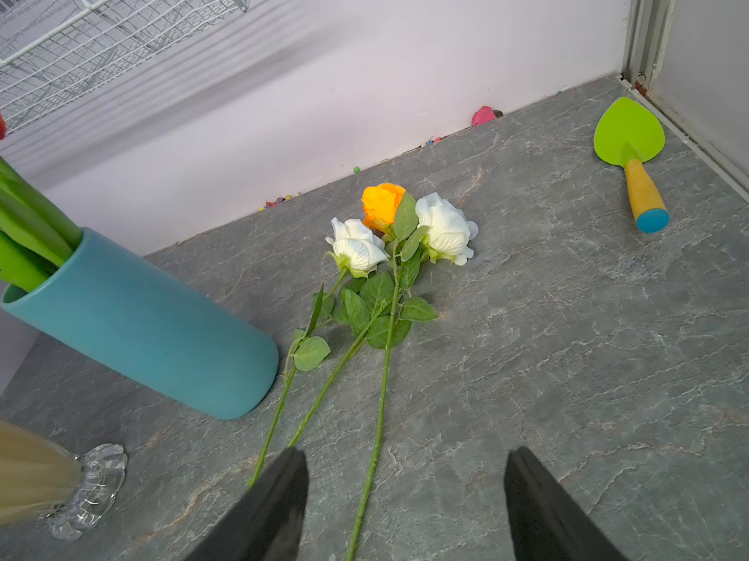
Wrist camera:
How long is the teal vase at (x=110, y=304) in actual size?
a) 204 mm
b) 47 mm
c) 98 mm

a) 204 mm

